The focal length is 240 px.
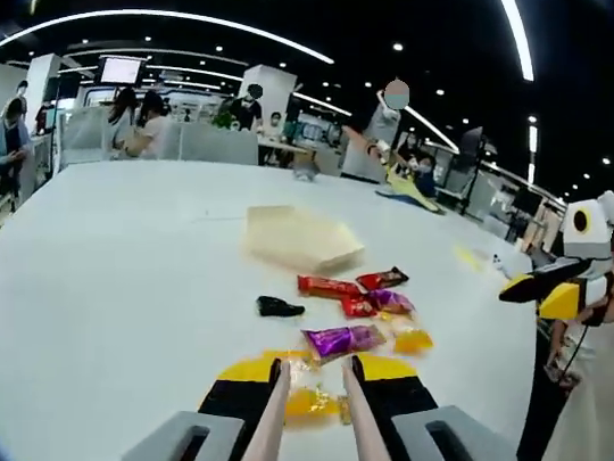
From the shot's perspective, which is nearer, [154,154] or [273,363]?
[273,363]

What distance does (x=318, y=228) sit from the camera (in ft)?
1.597

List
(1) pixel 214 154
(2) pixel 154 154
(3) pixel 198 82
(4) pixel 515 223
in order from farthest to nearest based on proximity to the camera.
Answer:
1. (3) pixel 198 82
2. (4) pixel 515 223
3. (2) pixel 154 154
4. (1) pixel 214 154

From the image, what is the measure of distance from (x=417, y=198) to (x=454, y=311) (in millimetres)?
1125

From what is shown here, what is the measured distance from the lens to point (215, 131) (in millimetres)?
1096

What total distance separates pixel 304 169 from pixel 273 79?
507.2cm

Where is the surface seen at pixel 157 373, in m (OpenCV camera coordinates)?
(-0.120, 0.110, 0.138)

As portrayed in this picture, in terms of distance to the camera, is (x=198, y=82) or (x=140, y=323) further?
(x=198, y=82)

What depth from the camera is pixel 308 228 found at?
0.485m

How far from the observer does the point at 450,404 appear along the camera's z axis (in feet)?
0.533

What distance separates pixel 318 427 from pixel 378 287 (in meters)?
0.236

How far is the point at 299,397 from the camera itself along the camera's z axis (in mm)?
142

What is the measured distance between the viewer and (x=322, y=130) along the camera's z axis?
18.005ft

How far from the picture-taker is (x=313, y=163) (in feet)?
3.303

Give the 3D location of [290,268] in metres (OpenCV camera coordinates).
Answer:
(-0.024, 0.054, 0.342)

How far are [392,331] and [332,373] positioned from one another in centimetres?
10.5

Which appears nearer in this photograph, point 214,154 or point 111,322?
point 111,322

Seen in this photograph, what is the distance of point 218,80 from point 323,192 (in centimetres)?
606.1

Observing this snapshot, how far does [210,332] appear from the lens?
7.80 inches

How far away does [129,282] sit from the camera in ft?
0.707

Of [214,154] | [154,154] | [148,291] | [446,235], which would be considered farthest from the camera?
[154,154]

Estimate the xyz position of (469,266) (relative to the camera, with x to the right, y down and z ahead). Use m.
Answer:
(0.450, 0.095, 0.556)

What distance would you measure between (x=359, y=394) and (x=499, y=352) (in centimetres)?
35.1
